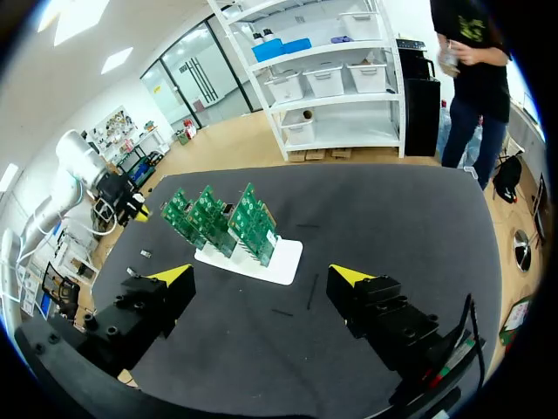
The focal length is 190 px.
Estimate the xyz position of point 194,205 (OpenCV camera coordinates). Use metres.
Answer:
(-0.100, 0.003, 0.242)

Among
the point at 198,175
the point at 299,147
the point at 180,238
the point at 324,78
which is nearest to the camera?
the point at 180,238

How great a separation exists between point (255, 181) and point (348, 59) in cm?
159.2

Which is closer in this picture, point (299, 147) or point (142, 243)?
point (142, 243)

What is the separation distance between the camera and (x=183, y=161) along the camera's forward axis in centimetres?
295.5

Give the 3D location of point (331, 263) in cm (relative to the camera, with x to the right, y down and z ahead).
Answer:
(10.0, 9.3, 26.5)

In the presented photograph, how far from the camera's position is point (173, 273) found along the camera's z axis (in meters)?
0.085

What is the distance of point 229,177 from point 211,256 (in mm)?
265

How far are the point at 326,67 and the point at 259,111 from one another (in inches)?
94.74

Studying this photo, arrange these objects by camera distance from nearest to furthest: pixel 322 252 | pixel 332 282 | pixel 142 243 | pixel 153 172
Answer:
1. pixel 332 282
2. pixel 322 252
3. pixel 142 243
4. pixel 153 172

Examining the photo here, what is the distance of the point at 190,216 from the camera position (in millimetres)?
237

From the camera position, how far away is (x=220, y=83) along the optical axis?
9.832ft

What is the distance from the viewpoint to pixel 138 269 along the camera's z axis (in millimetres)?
428

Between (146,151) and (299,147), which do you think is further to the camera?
(146,151)

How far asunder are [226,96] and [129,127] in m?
2.413

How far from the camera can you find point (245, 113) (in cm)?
341.9

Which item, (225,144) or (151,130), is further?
(151,130)

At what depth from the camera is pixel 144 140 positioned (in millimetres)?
3527

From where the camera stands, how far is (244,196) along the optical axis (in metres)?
0.216

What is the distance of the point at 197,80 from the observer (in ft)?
9.922

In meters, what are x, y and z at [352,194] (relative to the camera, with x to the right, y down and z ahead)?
(0.168, -0.018, 0.336)

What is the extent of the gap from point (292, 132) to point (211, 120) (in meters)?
3.002

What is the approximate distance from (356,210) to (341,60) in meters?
1.652
